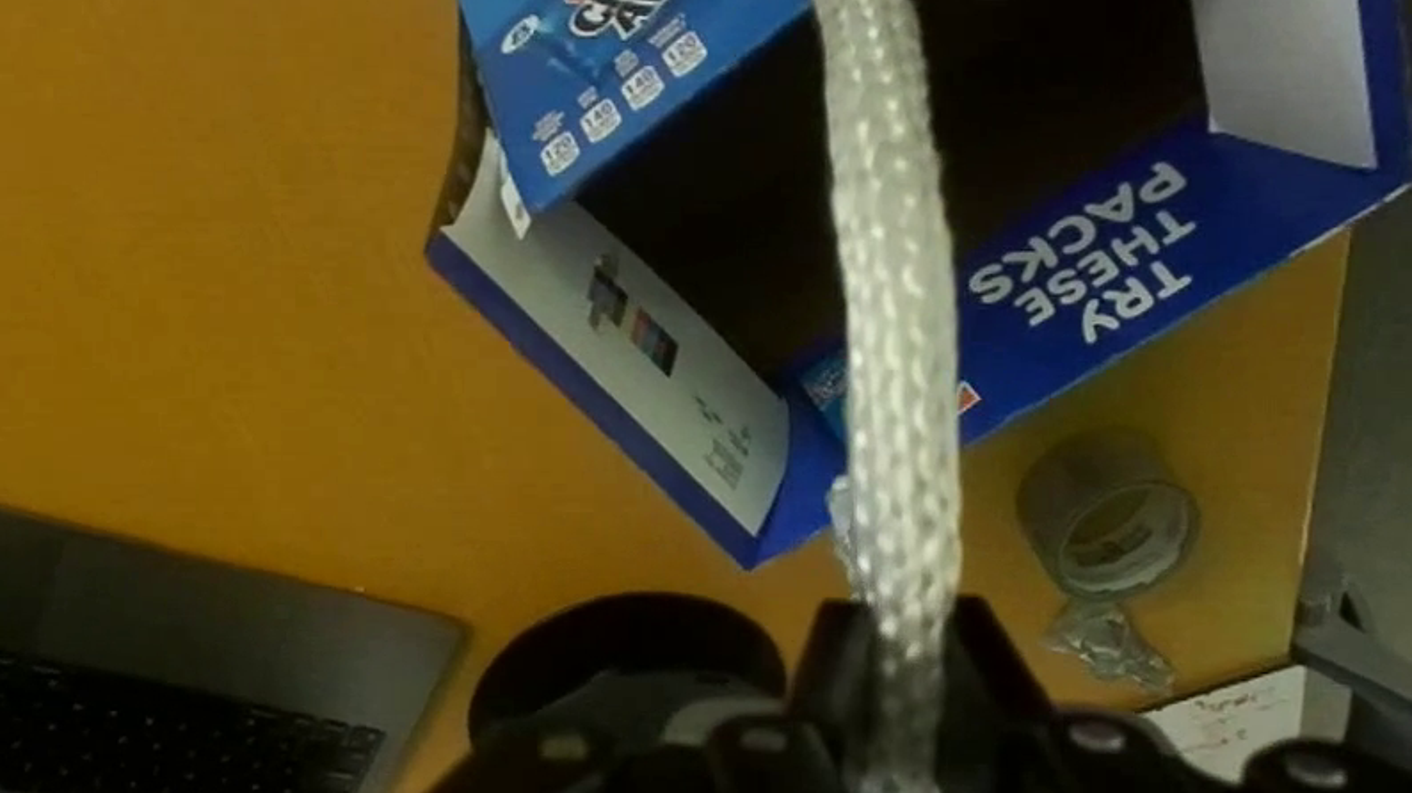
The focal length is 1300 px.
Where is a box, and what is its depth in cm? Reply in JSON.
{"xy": [1169, 91], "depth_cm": 48.5}
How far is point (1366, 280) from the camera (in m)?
1.886
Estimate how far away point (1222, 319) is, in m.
0.689
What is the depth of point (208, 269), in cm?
58.6
